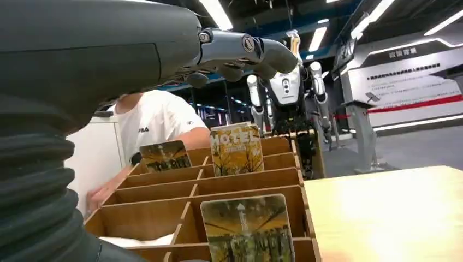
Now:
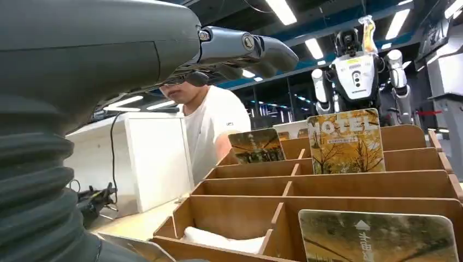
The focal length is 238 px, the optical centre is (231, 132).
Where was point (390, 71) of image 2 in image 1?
[312, 80]
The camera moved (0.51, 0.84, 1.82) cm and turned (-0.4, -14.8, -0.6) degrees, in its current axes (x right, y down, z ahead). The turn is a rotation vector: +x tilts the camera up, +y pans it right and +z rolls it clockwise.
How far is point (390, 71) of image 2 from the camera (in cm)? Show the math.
Match in image 1: (312, 80)
Lens distortion: small
Without the rotation = (312, 80) rotated by (0.4, 14.8, 0.6) degrees = (390, 72)
Shift in y = 72 − 71 = 1 px, too small to triangulate
Depth ≈ 182.7 cm
